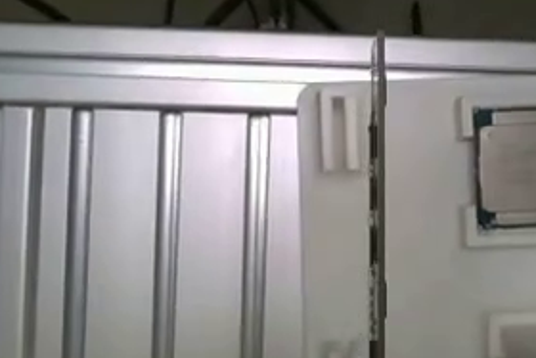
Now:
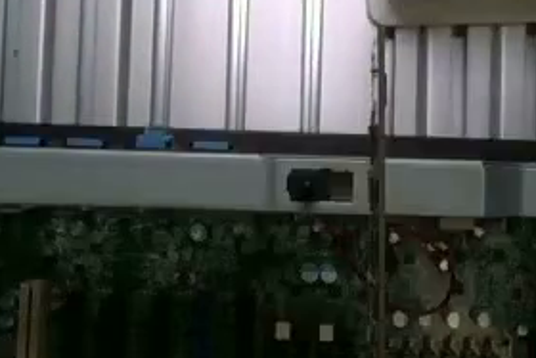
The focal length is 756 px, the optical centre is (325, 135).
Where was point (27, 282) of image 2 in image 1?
out of view
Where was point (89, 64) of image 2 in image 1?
out of view
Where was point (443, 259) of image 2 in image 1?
out of view
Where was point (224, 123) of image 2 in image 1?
out of view
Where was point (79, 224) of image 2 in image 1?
out of view
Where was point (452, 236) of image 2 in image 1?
out of view
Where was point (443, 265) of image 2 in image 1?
out of view
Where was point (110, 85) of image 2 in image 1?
out of view
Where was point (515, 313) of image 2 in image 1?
out of view
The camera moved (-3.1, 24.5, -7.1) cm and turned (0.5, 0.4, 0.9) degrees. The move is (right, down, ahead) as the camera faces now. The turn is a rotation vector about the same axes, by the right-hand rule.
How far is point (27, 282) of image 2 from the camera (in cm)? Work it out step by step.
Same point in image 1: out of view, so can't triangulate
Estimated depth ≈ 35.8 cm
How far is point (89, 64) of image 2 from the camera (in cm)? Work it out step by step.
Same point in image 1: out of view, so can't triangulate
Estimated depth ≈ 38.9 cm
